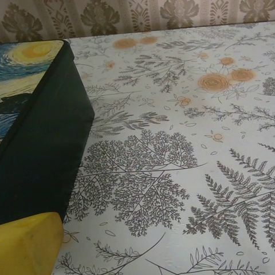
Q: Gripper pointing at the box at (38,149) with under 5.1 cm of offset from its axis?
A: nope
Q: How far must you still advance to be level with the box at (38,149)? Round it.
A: 6 cm
